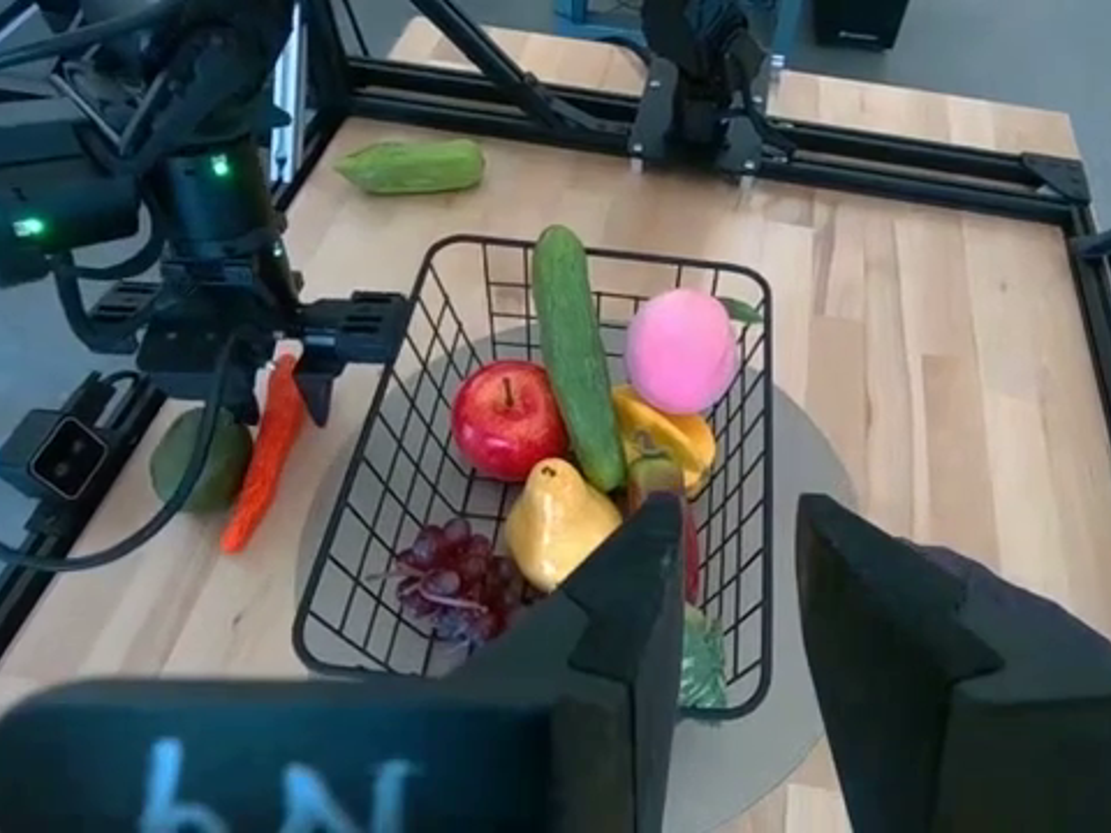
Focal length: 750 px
(1) Width across the cucumber at (572,348), please. (in m)
Solution: 0.039 m
(2) Where along the depth axis is the cucumber at (572,348), counting from the camera? (in m)
Solution: 0.463 m
(3) Judging from the image, how far is the cucumber at (572,348) from the tomato at (501,422)? (in m)
Solution: 0.068 m
(4) real length of the cucumber at (572,348)? (in m)
Solution: 0.167 m
(5) How far does the tomato at (501,422) lie from the point of view of this shot? (in m)
Solution: 0.478 m
